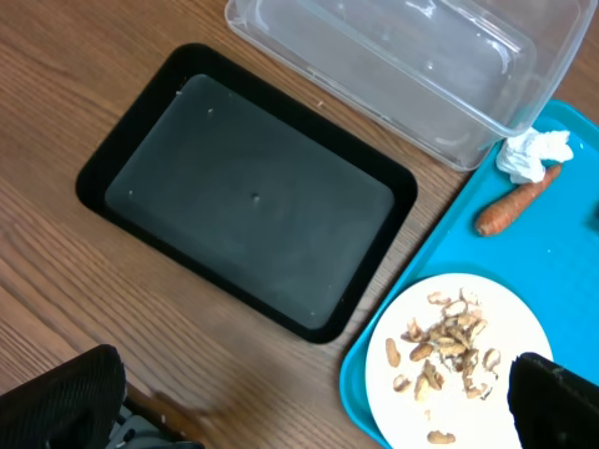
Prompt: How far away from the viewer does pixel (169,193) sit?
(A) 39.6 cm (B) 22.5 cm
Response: (A) 39.6 cm

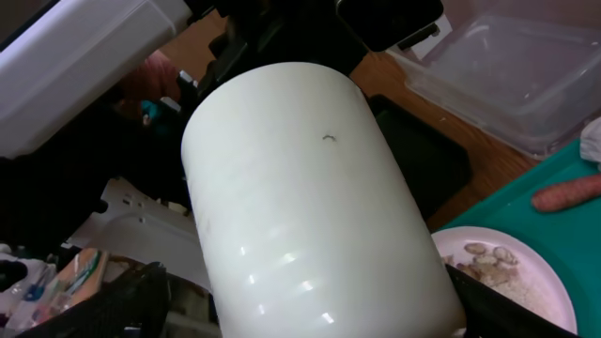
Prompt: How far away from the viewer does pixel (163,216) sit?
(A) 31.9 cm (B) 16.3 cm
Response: (A) 31.9 cm

